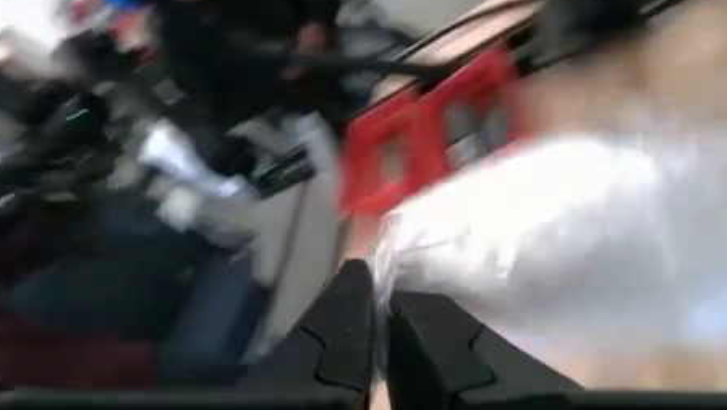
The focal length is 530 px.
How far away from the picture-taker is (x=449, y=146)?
59.8cm

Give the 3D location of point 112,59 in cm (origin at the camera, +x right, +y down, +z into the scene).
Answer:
(-38.7, -22.5, 77.5)

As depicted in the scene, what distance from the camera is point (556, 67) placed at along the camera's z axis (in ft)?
1.914

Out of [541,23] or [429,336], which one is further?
[541,23]

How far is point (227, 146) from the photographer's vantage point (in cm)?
89.5

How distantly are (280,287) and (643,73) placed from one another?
2040 millimetres

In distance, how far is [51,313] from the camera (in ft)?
4.783

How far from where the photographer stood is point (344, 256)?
70.4 cm

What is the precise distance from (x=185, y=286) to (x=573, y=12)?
1513 millimetres

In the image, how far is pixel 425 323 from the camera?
7.7 centimetres

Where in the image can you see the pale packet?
(569, 239)

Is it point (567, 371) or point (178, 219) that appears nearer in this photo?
point (567, 371)

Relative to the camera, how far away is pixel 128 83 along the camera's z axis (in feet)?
2.632

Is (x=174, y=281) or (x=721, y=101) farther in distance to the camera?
(x=174, y=281)

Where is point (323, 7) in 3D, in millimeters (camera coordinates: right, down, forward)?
(-116, -557, 1460)

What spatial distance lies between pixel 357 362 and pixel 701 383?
1.231 feet

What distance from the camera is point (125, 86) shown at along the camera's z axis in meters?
0.799

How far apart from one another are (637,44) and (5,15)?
198.89 inches
